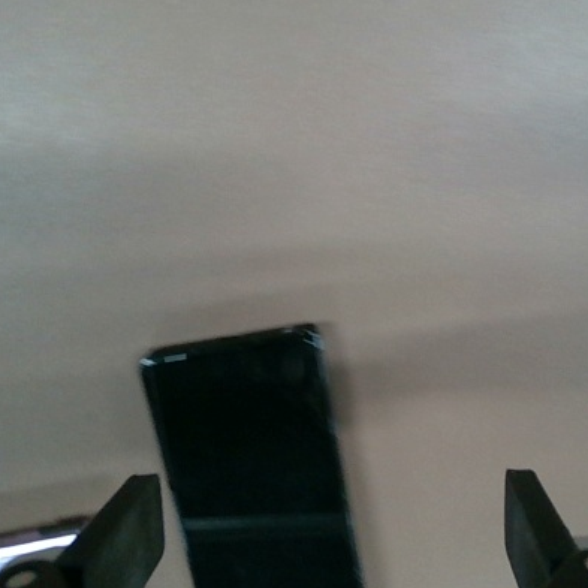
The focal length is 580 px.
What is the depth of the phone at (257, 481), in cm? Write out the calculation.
Physical size ≈ 6.9 cm
Edge pixels: (174, 496), (341, 468)
Size in pixels = √((341 - 174)² + (496 - 468)²) = 169 px
Distance from the camera = focal length × physical size / size in pixels = 580 × 6.9 / 169 = 23.7 cm
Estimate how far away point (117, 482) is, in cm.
24.4
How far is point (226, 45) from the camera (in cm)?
20.7
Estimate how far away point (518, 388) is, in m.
0.248
